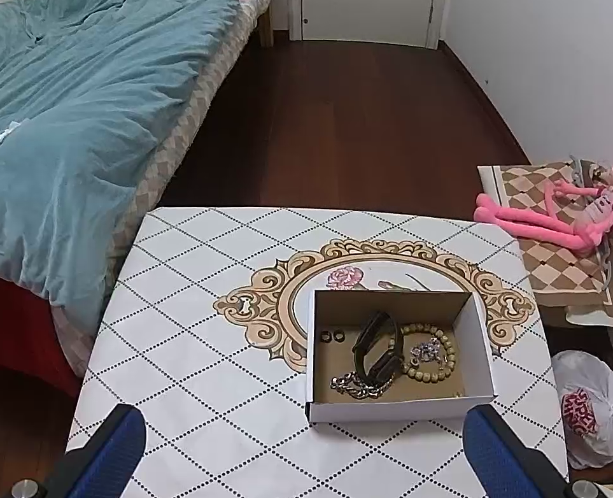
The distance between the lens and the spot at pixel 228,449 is 35 centimeters.
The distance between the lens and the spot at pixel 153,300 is 47 centimeters.
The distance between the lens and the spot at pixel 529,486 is 7 centimeters.
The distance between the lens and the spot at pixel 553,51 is 103 centimeters.
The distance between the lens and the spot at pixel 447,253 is 52 centimeters.
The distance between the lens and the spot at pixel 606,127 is 83 centimeters.
